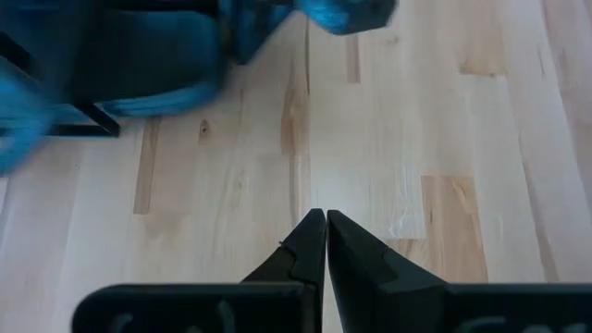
distance from camera to point column 265, row 203	22.5 centimetres
point column 537, row 71 to point column 265, row 203 straight line	26.5 centimetres
proximity winner point column 188, row 52 vs point column 486, row 26	point column 188, row 52
point column 537, row 71 observed depth	26.3 centimetres
point column 123, row 167 camera distance	22.7 centimetres
camera-to-point column 442, row 145 distance	24.2 centimetres
point column 401, row 253 depth (from camera)	22.1 centimetres
